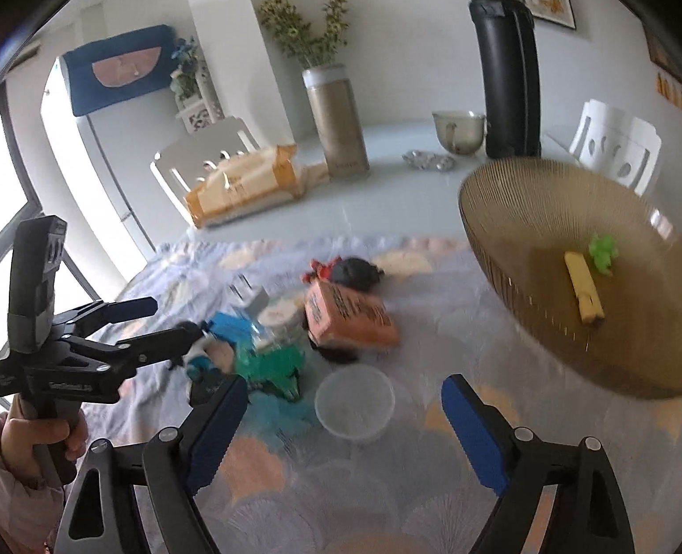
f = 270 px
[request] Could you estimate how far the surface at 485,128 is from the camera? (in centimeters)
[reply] 41.2 cm or so.
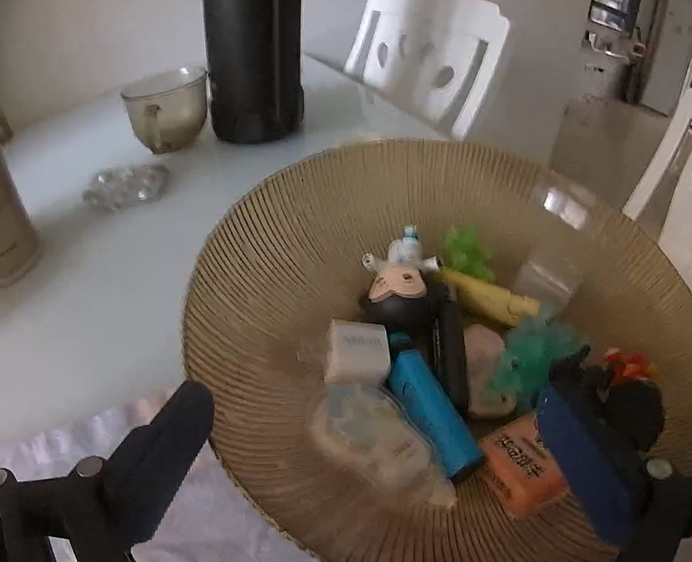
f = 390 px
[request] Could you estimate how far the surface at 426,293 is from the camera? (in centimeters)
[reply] 21.1 cm or so.
